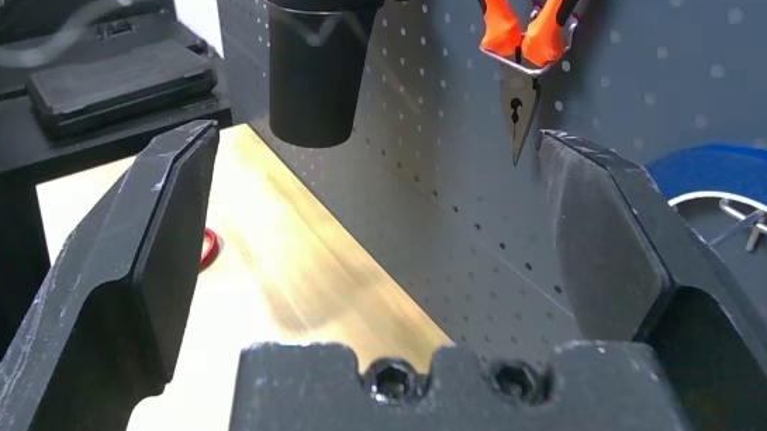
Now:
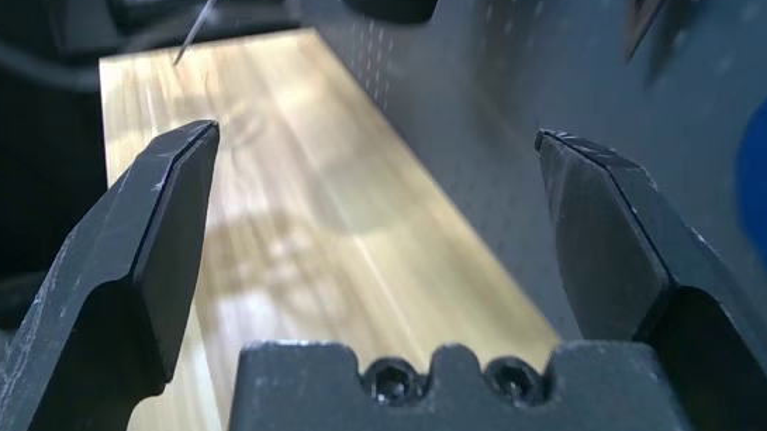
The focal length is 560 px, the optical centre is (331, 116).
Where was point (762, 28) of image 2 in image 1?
[606, 136]
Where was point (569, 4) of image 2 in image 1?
[464, 111]
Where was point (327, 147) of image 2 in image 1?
[273, 244]
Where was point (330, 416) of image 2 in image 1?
on the gripper
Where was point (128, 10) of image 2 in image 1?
[58, 122]
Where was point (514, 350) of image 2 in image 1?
hidden
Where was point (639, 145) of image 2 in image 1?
[538, 228]
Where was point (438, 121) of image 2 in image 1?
[372, 209]
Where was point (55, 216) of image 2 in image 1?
[1, 343]
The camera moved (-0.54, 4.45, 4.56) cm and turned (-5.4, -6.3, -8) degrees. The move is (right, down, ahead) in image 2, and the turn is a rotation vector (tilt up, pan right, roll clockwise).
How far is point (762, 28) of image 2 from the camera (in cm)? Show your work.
In image 1: (606, 136)
Lens distortion: too large to triangulate
Depth by eye ≈ 23.6 cm
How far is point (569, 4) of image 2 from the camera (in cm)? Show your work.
In image 1: (464, 111)
Lens distortion: small
Corrected for the turn = (464, 111) rotated by (5.4, 6.3, 8) degrees = (535, 81)
Parallax in y = 81 - 4 = 77 px
Pixels from centre = 81 - 116 = -35 px
Depth = (focal length * move down - pixels from centre * move ahead) / parallax = (560 * 4.45 - (-35) * 4.56) / 77 = (2492 - (-159.6)) / 77 = 2651.6 / 77 = 34.4 cm
